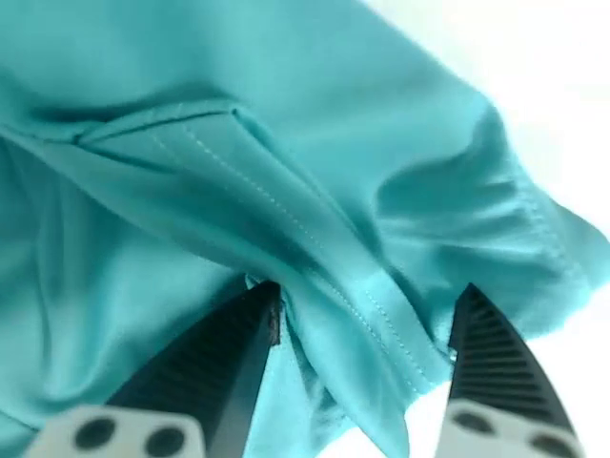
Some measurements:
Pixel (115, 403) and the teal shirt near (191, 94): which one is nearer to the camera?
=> Pixel (115, 403).
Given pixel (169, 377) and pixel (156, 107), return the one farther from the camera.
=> Pixel (156, 107).
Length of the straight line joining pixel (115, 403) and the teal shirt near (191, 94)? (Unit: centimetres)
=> 7.9 centimeters.
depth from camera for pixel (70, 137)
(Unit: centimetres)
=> 11.6 centimeters.
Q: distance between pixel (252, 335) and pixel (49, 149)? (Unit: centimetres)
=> 7.4 centimeters.
